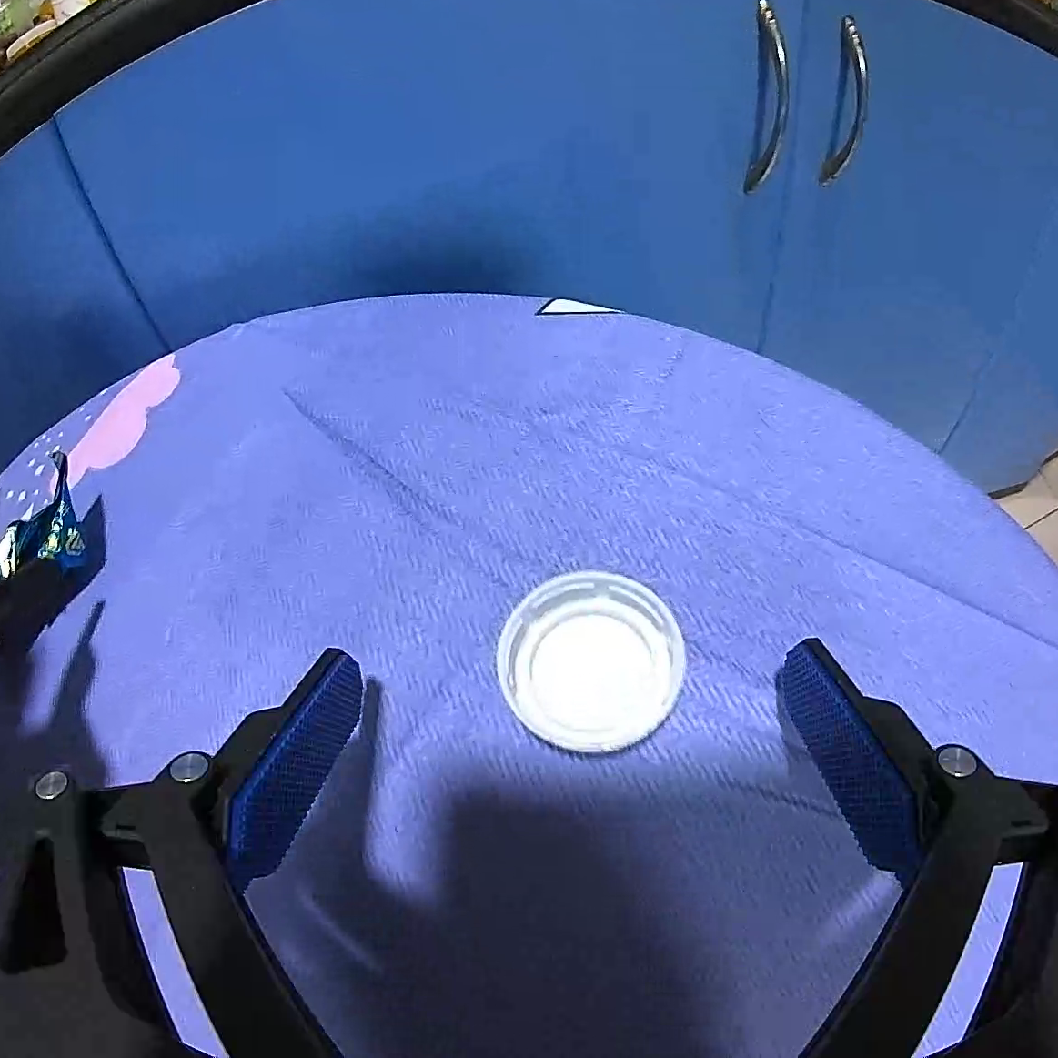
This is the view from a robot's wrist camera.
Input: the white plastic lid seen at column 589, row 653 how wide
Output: 40mm
